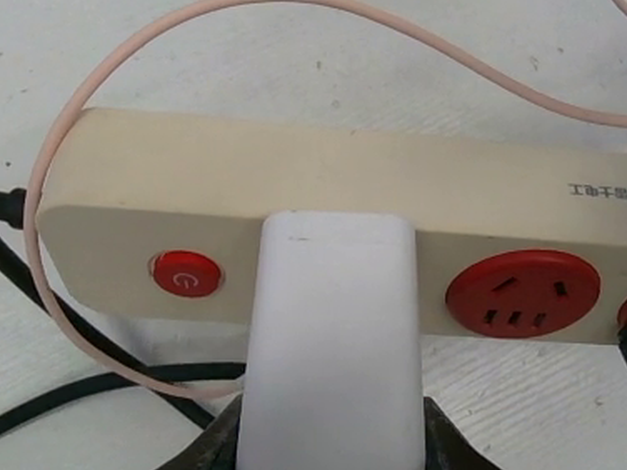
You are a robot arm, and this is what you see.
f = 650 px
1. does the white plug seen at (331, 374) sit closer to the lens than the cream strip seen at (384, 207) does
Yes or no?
Yes
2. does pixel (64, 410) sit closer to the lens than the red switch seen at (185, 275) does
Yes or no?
No
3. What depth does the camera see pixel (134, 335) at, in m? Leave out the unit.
0.270
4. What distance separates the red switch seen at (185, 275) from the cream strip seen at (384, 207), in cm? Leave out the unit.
4.7
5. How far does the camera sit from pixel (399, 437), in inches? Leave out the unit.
4.0
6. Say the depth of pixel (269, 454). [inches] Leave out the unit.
4.0
